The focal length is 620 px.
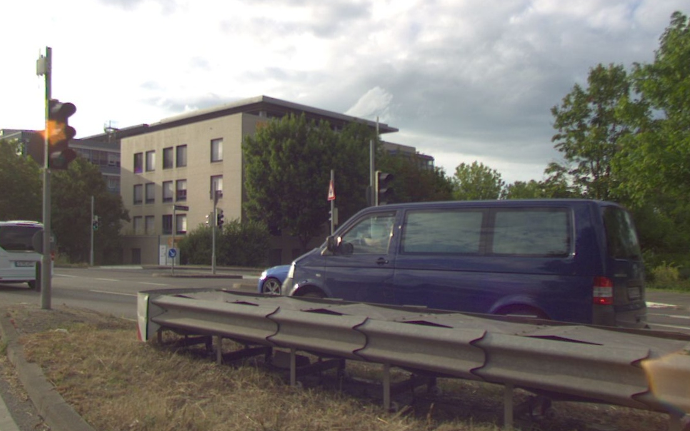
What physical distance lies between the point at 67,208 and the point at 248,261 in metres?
20.7

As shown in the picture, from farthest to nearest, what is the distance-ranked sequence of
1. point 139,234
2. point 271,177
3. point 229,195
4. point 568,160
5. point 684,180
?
point 139,234 → point 229,195 → point 271,177 → point 568,160 → point 684,180

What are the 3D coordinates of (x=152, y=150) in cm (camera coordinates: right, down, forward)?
(-2077, -675, 6511)

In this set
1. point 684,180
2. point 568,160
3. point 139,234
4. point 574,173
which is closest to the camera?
point 684,180

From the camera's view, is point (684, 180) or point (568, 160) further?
point (568, 160)

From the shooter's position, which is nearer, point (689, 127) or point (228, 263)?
point (689, 127)

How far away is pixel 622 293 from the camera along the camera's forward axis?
653 centimetres

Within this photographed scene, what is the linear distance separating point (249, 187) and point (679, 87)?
103ft

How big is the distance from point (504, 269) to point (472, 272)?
37cm

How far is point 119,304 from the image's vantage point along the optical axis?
13.5m

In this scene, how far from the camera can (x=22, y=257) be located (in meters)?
15.2

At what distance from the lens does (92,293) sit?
1686 centimetres

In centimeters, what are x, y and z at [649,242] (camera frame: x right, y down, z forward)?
(300, 26, 659)

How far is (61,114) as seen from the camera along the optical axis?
985cm

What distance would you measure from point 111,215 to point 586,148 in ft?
134

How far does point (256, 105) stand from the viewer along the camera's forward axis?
199 ft

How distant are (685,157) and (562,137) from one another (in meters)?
16.9

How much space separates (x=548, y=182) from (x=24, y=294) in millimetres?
34155

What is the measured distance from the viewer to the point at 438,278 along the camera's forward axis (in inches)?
301

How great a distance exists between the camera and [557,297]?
6825 millimetres

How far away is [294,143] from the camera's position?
169ft

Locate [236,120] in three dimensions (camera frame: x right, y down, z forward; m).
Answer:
(-10.04, -8.49, 56.68)

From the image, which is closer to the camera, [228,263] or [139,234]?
[228,263]
